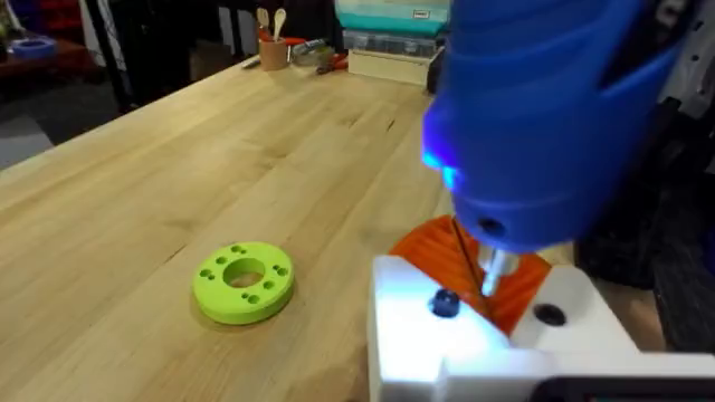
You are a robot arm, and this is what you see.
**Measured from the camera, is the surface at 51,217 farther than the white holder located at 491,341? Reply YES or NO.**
YES

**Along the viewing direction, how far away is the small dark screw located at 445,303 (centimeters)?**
~9.1cm

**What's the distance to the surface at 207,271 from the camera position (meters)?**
~0.361m

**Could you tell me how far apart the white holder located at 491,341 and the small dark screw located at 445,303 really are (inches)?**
~0.5in

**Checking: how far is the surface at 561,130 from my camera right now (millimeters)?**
~75mm

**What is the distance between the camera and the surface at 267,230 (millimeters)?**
~436mm

